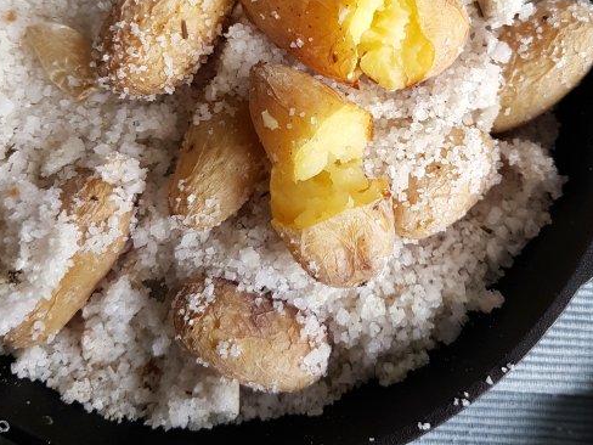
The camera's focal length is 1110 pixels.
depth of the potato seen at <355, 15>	385 mm.
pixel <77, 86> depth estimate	419 mm.
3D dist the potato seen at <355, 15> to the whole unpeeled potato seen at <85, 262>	134 mm.
